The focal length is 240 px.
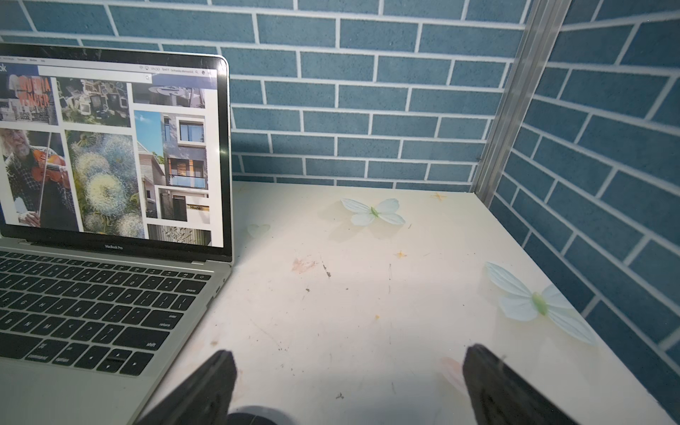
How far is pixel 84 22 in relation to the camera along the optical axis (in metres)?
0.388

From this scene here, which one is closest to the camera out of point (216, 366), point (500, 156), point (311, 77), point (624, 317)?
point (216, 366)

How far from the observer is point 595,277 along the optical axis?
28.1 cm

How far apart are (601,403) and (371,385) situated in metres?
0.187

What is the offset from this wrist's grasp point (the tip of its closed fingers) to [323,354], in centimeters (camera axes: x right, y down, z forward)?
(-1.8, 6.2, 11.8)

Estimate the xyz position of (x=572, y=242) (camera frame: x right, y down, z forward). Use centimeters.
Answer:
(30.1, 2.8, 31.3)

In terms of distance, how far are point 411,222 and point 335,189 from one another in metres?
0.160

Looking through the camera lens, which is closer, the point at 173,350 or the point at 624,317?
the point at 173,350

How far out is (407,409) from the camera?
182mm

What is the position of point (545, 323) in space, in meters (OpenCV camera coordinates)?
(0.213, 0.102, 0.251)

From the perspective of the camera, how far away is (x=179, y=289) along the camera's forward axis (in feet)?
0.830

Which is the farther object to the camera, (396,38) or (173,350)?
(396,38)

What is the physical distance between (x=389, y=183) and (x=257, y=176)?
0.274 metres

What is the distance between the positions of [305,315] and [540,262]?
355 mm

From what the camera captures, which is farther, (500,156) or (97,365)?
(500,156)

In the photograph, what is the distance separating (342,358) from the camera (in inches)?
8.31

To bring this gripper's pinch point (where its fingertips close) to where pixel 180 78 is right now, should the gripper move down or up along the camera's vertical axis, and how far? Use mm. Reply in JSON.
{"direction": "up", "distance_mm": 189}

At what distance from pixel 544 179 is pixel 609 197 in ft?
0.308

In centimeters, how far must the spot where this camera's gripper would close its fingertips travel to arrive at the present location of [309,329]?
14.9

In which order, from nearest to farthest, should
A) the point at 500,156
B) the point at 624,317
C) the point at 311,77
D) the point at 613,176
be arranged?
the point at 624,317 → the point at 613,176 → the point at 311,77 → the point at 500,156

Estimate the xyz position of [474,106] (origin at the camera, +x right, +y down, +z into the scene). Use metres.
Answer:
(0.226, -0.180, 0.409)

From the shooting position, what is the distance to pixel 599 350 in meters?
0.229

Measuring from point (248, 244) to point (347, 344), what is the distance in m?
0.186

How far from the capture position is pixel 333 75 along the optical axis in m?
0.398

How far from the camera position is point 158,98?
0.835ft

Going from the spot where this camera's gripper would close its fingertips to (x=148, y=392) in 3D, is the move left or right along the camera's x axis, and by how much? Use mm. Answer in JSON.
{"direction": "left", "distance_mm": 146}

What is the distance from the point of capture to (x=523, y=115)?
0.398 m
